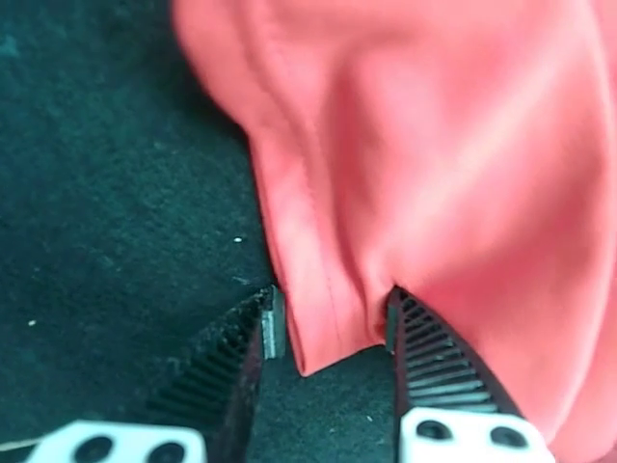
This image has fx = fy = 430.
Of the two, point (408, 327) and point (8, 387), the one nearest the camera is point (408, 327).
Point (52, 189) is at a depth of 0.111 m.
Seen from the camera, of point (112, 386) and point (245, 357) the further one is point (112, 386).
From the lens, point (449, 413) is about 0.080 m away.
The depth of point (417, 366) is 0.095 m.
